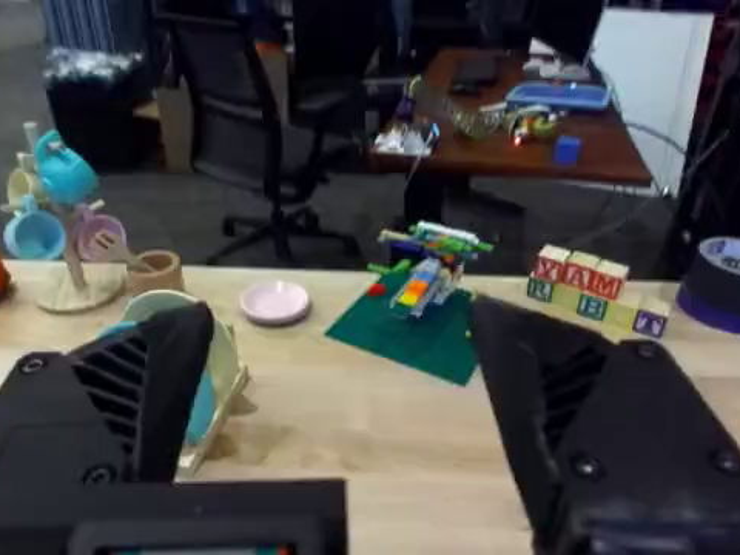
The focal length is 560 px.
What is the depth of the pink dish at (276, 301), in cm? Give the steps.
Real size ≈ 8.0 cm
Edge pixels: (241, 303), (310, 303)
Size in the image = 310 − 241 = 69 px
Distance = focal length × real size ÷ size in the image = 560 × 8.0 ÷ 69 = 64.9 cm
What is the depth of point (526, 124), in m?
1.528
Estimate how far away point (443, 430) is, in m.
0.498
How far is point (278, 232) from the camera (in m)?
2.366
